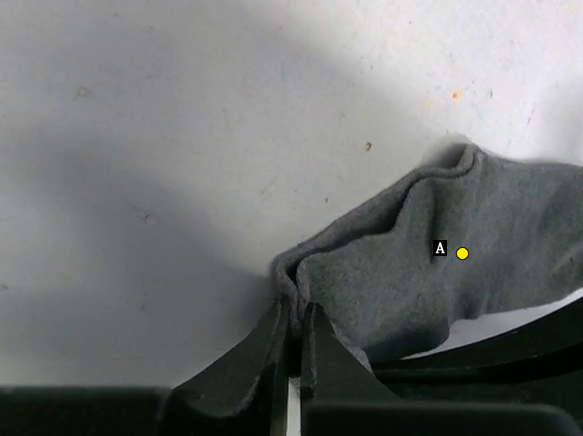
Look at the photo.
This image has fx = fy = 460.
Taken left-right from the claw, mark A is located 2.8 in right.
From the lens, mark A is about 8.4 in away.
